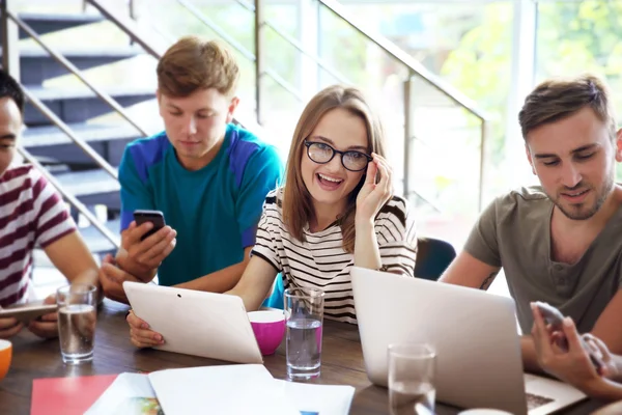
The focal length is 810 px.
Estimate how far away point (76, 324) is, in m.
1.513
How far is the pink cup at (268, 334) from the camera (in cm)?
152.7
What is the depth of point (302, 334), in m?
1.439
